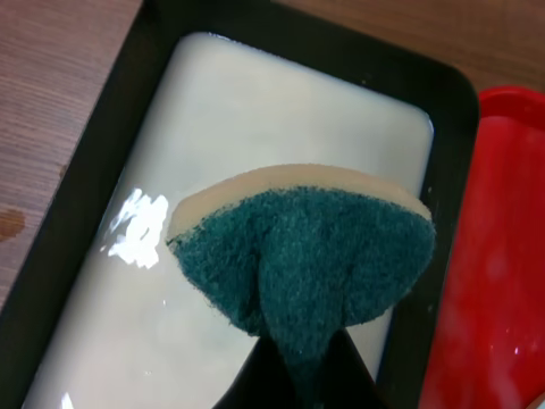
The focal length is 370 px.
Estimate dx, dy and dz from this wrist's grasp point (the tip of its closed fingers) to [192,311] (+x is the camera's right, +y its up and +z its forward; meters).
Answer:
(-0.051, -0.024, 0.109)

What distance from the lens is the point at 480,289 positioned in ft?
0.70

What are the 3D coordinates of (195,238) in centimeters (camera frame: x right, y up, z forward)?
(-1.5, -0.7, 7.5)

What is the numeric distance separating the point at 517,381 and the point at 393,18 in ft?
0.80

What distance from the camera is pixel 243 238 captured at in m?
0.08

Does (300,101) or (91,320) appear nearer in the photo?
(91,320)

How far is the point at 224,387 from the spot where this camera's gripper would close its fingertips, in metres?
0.12

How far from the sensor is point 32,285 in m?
0.17

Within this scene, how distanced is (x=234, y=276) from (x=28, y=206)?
184 mm

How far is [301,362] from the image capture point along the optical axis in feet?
0.25

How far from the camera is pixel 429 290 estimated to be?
0.587ft

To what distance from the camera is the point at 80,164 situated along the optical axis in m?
0.18

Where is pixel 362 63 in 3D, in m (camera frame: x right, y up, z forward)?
(0.053, 0.083, 0.212)

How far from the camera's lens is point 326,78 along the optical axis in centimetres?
23.1

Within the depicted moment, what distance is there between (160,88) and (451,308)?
0.22 meters

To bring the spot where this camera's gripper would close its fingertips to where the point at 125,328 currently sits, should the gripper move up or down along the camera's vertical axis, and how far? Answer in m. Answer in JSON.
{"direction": "down", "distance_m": 0.031}

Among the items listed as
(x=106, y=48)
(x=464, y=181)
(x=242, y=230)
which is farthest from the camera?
(x=106, y=48)

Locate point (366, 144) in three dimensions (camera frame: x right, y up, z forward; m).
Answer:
(0.058, 0.037, 0.224)

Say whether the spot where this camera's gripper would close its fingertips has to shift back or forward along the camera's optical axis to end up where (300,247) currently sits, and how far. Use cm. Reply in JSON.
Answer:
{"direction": "back", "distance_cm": 1.9}

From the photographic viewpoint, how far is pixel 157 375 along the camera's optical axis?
0.20 meters

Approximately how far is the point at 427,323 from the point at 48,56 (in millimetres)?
261

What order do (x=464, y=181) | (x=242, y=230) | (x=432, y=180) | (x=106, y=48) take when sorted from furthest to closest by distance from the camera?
(x=106, y=48), (x=432, y=180), (x=464, y=181), (x=242, y=230)

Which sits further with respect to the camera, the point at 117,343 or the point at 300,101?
the point at 300,101

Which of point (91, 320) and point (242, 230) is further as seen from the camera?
point (91, 320)

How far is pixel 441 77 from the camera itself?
20.1cm

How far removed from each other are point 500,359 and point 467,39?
0.21 meters

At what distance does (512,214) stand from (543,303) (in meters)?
0.06
